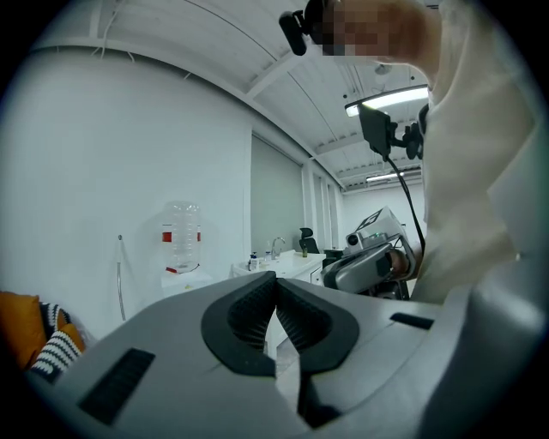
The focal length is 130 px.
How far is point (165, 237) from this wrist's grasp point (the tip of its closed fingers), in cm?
82.3

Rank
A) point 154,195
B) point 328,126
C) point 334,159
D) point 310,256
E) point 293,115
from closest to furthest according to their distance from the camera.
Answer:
point 154,195 → point 310,256 → point 293,115 → point 328,126 → point 334,159

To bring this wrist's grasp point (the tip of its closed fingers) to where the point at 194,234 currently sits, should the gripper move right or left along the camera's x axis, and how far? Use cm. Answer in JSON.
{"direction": "left", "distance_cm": 51.0}

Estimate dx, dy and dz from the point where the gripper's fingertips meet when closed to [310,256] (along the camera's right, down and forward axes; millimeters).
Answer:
(439, 474, 1478)

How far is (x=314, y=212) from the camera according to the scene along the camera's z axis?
2.686 meters

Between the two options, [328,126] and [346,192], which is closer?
[328,126]

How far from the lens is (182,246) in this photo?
2.153ft

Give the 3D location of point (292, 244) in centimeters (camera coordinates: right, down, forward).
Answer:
(31.0, 50.9, 222.0)

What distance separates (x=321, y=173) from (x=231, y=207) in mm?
2999

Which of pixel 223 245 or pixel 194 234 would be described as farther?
pixel 223 245

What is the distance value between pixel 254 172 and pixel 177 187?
1.025 metres

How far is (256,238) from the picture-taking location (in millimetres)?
1592

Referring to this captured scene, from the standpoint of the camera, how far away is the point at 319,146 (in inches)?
103.30

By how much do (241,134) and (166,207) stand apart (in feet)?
3.991

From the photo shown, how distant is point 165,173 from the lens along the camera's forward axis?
77.3cm

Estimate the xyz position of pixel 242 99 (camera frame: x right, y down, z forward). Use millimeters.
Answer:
(-408, -1441, 1262)

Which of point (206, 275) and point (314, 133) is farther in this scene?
point (314, 133)

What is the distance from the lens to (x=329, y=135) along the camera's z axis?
2.264 meters

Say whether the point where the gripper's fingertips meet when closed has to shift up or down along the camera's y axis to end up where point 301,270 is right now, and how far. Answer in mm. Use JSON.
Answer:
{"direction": "down", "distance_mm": 439}

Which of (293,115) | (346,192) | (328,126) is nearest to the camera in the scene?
(293,115)

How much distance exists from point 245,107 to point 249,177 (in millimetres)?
1070

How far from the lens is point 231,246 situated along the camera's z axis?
1.159 metres

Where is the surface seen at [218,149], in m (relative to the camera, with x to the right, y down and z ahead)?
(-0.564, -0.657, 1.143)

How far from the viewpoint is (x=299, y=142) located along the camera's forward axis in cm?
225.8

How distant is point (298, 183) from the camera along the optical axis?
2686 mm

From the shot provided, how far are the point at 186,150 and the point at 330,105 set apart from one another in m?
2.051

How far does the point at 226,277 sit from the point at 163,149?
1199 millimetres
